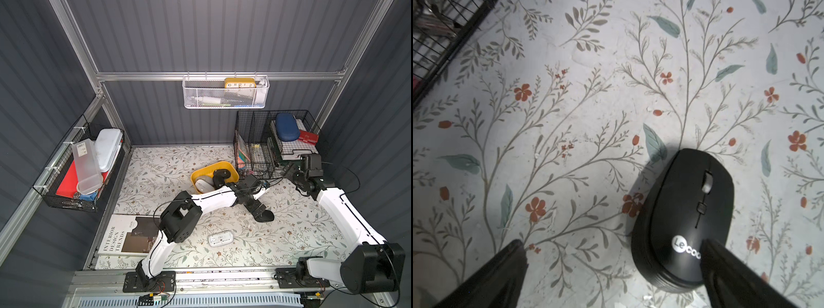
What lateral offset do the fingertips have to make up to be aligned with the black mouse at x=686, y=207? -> right 5.1 cm
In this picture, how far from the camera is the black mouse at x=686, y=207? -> 12.2 cm
